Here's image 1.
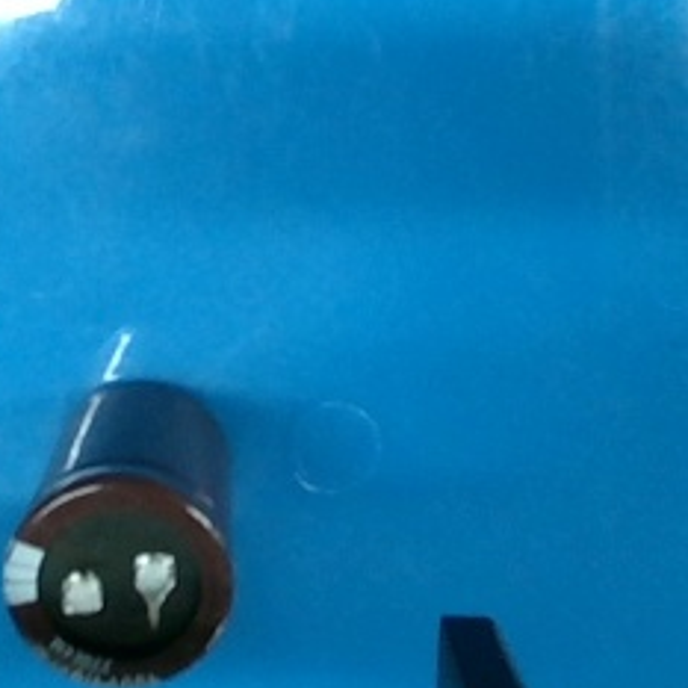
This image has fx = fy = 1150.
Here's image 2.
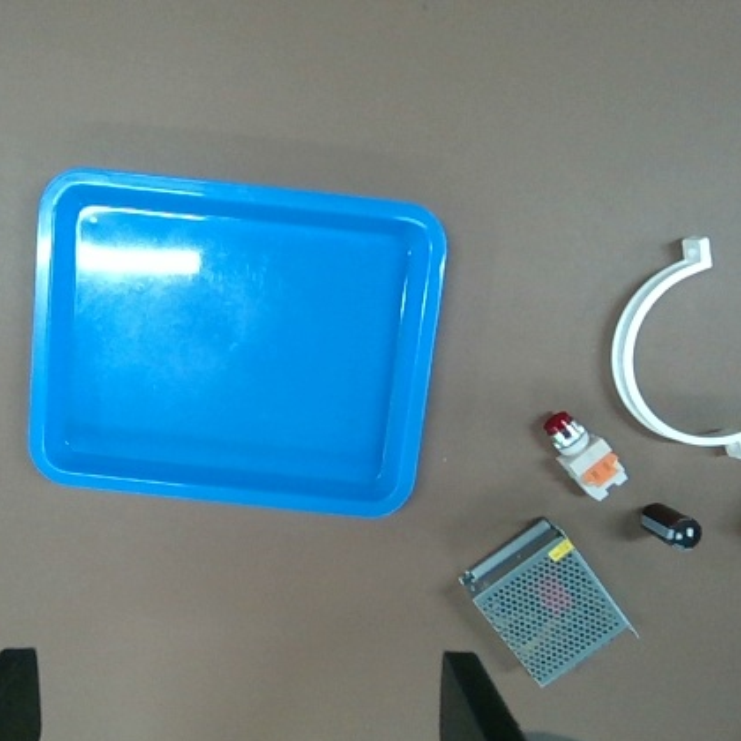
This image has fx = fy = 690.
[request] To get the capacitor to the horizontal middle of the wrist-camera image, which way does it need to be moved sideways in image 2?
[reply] left
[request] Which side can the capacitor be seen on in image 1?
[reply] left
